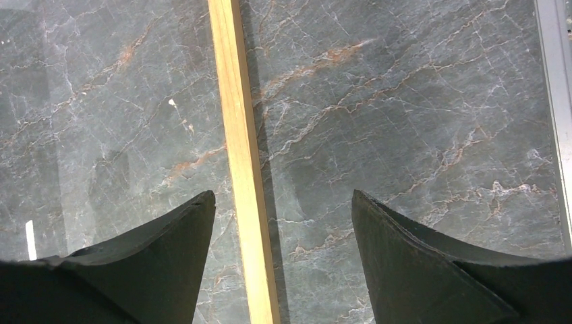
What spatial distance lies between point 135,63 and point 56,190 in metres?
0.137

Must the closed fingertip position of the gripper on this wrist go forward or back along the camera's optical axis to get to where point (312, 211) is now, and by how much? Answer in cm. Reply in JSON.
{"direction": "forward", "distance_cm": 4.6}

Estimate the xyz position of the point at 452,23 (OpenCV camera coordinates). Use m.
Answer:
(0.097, -0.081, 0.167)

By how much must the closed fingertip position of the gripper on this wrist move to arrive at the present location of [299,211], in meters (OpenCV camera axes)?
(0.011, 0.016, 0.048)

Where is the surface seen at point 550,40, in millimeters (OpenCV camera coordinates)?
(142, -66, 155)

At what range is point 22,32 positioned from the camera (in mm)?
254

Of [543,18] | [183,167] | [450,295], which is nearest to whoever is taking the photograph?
[450,295]

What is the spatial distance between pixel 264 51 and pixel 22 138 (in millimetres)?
240

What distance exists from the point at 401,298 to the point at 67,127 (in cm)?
28.3

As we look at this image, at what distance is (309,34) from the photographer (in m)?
0.189

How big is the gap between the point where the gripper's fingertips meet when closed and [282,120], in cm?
6.6

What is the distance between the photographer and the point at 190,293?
112mm

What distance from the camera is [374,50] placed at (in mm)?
179

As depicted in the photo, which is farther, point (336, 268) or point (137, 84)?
point (137, 84)

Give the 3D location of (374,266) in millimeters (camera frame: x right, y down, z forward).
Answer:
(35, 40, 112)

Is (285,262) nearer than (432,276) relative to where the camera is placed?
No

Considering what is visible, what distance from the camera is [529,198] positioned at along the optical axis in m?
0.162

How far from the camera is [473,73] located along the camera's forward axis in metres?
0.165

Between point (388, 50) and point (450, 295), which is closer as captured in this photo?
point (450, 295)

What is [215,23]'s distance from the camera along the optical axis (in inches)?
7.82

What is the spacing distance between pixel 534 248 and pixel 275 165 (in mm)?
159

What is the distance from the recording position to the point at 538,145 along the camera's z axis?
0.523ft

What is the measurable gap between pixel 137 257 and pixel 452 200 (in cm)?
16.9

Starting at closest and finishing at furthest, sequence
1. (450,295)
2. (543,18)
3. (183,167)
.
(450,295)
(543,18)
(183,167)

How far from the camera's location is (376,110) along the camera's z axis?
0.181 meters

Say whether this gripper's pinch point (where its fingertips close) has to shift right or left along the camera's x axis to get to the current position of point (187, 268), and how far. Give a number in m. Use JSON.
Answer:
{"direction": "left", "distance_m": 0.035}

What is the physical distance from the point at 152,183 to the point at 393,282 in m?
0.195
